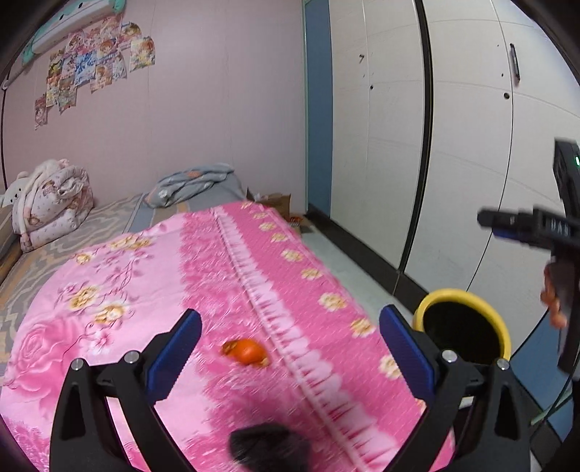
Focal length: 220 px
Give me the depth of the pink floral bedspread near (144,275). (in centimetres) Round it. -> It's about 46 centimetres away.
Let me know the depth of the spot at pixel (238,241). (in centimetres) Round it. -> The camera is 59 centimetres from the spot at pixel (238,241).
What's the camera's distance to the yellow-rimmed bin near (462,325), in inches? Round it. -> Around 17 inches.
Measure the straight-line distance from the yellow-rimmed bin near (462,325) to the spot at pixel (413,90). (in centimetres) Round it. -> Straight line: 93 centimetres.
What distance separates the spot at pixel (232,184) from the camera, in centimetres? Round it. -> 123 centimetres from the camera.
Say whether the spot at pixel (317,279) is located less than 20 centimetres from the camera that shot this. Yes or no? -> no
